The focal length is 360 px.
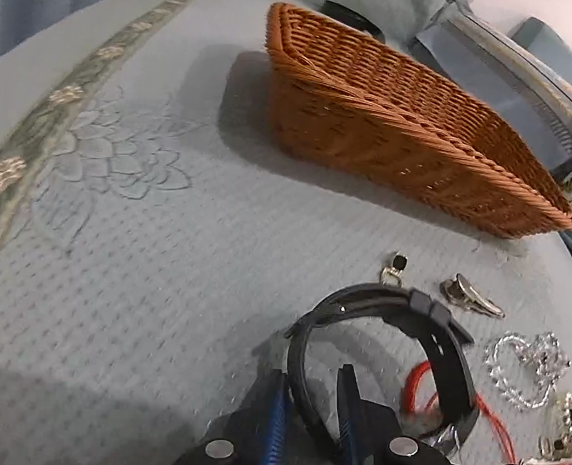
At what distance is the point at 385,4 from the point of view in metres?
0.92

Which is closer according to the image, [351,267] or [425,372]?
[425,372]

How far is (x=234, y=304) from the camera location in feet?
0.46

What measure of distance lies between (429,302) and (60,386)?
144 mm

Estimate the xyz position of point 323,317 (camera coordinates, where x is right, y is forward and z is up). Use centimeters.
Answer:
(1.4, 13.2, -3.2)

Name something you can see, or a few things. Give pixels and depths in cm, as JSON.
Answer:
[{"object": "black watch", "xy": [375, 297], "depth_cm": 13.9}]

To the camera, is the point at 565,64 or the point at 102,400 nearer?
the point at 102,400

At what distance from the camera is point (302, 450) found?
109 millimetres

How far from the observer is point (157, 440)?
9.6 centimetres

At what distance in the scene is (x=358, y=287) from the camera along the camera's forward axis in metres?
0.14

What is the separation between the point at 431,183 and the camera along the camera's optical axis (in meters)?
0.23

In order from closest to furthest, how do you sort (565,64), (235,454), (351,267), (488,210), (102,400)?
1. (235,454)
2. (102,400)
3. (351,267)
4. (488,210)
5. (565,64)

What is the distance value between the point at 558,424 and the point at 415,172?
0.647 ft

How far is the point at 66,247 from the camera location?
0.425ft

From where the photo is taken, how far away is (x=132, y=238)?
144 millimetres

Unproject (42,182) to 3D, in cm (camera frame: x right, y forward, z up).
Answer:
(-11.9, 14.7, 2.9)

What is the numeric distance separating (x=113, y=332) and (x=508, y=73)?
34.30 inches

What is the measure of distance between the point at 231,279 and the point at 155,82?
176 mm
